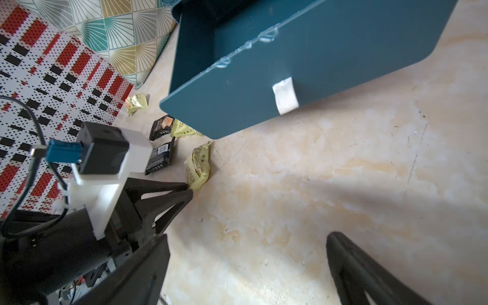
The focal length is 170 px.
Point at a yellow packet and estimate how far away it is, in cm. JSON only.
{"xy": [197, 165], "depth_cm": 26.9}
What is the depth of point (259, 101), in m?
0.139
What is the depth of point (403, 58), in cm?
11.1
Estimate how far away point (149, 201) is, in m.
0.195
